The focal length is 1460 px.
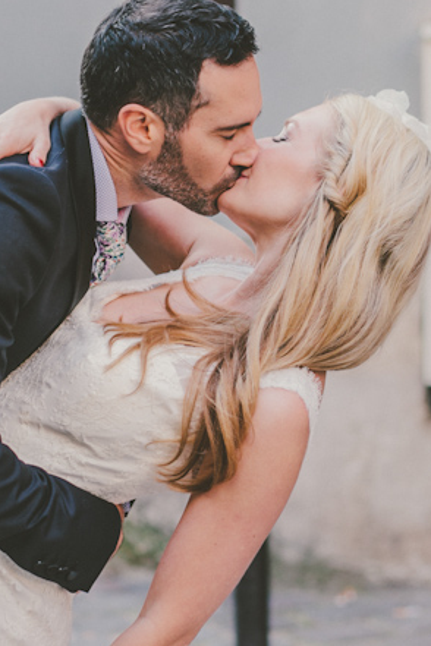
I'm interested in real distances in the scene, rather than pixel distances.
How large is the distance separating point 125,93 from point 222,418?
0.59 m

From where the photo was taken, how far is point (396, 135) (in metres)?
2.59

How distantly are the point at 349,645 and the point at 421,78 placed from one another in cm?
213

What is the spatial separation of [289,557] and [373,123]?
365cm

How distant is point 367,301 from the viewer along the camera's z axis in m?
2.46

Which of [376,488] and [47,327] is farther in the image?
[376,488]

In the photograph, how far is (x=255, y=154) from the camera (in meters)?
2.62

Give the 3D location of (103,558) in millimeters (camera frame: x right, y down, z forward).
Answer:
(-177, 372, 2303)

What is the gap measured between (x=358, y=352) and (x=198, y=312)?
0.96 feet

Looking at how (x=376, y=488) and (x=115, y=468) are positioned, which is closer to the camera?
(x=115, y=468)

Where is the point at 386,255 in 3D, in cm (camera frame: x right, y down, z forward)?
(29, -11, 248)

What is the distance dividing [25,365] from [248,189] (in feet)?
1.69

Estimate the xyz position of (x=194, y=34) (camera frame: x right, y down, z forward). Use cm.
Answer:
(-4, -48, 241)

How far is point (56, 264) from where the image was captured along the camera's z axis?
2.35 metres

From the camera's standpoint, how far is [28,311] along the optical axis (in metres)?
2.35

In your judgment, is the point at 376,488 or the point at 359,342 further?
the point at 376,488

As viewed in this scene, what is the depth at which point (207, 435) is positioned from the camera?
7.49ft

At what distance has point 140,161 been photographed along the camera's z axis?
2511mm

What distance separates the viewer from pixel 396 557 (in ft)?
19.3

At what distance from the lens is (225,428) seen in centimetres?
226

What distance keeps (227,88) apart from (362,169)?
274 millimetres
